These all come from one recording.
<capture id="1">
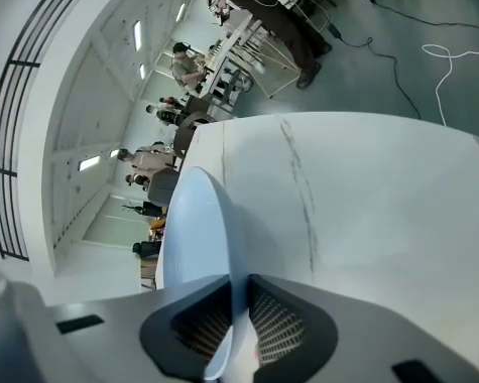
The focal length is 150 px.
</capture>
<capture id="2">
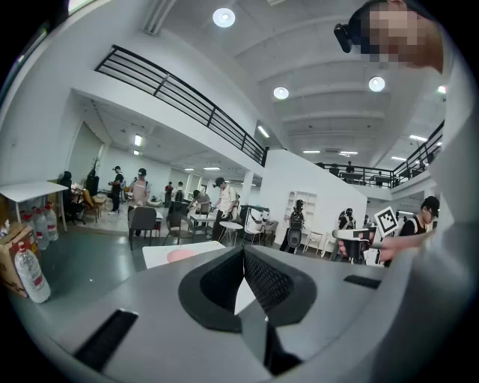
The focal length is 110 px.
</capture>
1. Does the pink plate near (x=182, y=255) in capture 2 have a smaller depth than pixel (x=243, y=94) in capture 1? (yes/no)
Yes.
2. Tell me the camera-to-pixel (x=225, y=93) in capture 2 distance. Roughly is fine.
~3.1 m.
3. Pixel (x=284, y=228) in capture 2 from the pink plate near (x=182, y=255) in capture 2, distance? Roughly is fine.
~3.5 m.
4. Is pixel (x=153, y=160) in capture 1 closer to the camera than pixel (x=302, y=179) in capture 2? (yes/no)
Yes.
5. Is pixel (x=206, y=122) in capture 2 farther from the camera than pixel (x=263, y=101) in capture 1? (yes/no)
Yes.
